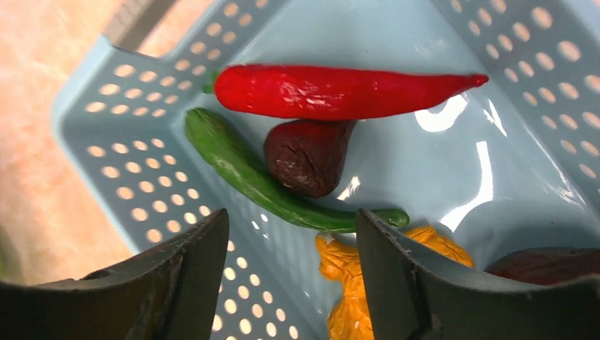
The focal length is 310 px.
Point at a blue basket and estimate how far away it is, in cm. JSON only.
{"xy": [486, 161], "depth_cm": 17.8}
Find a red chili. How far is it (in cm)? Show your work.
Pixel: (281, 91)
Edge pixels: (213, 87), (447, 99)
Span in pixels = √((447 - 213)² + (99 - 87)²) = 234 px
Physical span ≈ 13.6 cm
Depth = focal length × physical span / span in pixels = 310 × 13.6 / 234 = 18.0 cm
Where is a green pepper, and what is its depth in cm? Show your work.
Pixel: (215, 138)
Edge pixels: (185, 121), (340, 232)
Span in pixels = √((340 - 185)² + (232 - 121)²) = 191 px
Physical span ≈ 12.6 cm
Depth = focal length × physical span / span in pixels = 310 × 12.6 / 191 = 20.5 cm
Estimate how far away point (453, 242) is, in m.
0.18
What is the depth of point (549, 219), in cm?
17.2
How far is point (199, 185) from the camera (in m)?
0.23
